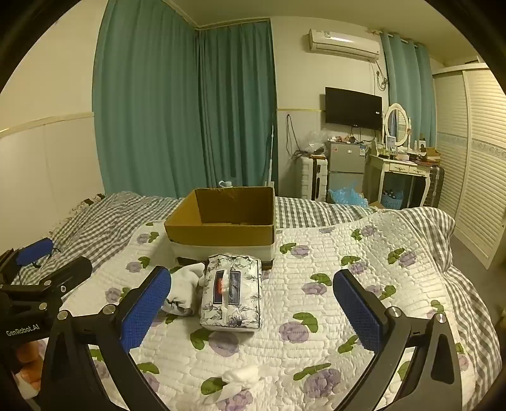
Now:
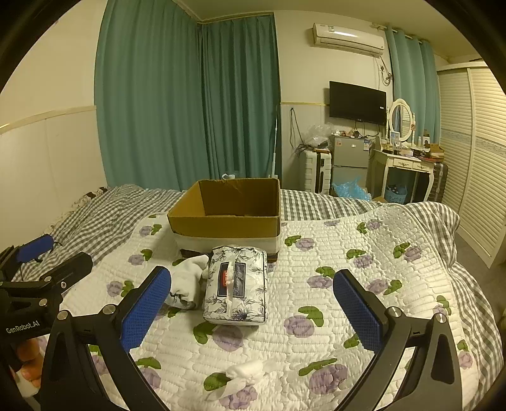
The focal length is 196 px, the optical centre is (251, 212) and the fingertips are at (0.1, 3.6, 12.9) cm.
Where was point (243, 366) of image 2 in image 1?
[239, 371]
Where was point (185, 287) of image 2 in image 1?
[182, 294]
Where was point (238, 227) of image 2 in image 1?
[234, 236]
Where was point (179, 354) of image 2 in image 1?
[177, 360]
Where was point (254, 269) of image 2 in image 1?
[248, 277]
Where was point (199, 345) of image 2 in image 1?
[196, 350]
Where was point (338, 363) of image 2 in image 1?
[332, 368]
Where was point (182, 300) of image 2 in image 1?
[179, 307]
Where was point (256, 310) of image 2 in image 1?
[251, 317]
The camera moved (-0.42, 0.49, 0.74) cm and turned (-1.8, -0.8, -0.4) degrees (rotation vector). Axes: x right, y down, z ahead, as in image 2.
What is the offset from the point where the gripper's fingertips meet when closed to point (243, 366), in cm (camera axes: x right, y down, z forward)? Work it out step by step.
Same point in image 1: (239, 371)
Lens distortion: too large to triangulate
Depth ≈ 17.0 cm
Right of the camera ≈ -0.9 cm
Down from the camera ≈ 17.5 cm
From the fingertips = (right, down, depth) - fingertips = (-0.9, 17.5, 17.0) - (0.1, 3.6, 12.9) = (-1.0, 13.9, 4.1) cm
If I closed now, would that point be between the fingertips? no
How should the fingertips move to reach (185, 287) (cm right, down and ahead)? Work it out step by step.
Same point in image 1: (182, 294)
Lens distortion: too large to triangulate
Depth ≈ 27.7 cm
Right of the camera ≈ -10.3 cm
Down from the camera ≈ 11.8 cm
From the fingertips = (right, down, depth) - fingertips = (-10.3, 11.8, 27.7) - (0.1, 3.6, 12.9) = (-10.4, 8.2, 14.8) cm
If I closed now, would that point be between the fingertips? no
